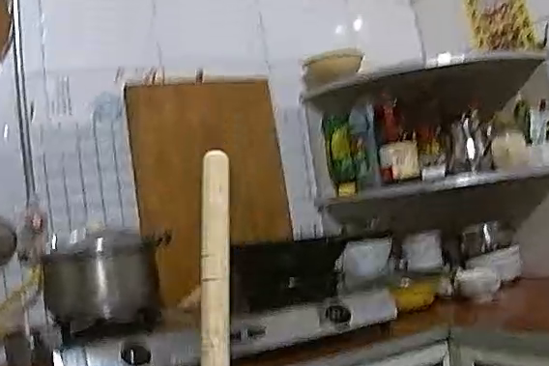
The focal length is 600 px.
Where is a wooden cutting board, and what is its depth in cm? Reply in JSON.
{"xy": [179, 123], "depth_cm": 160.0}
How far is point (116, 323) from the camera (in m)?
1.171
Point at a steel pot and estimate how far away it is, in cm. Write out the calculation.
Pixel: (99, 275)
Edge pixels: (42, 282), (158, 273)
Apparent span = sqrt((158 - 42)^2 + (282 - 273)^2) = 116 px
Real span: about 23.5 cm
Depth = focal length * real span / apparent span = 600 * 23.5 / 116 = 121.6 cm
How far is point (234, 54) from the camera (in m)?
1.691
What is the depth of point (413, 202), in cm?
176.1
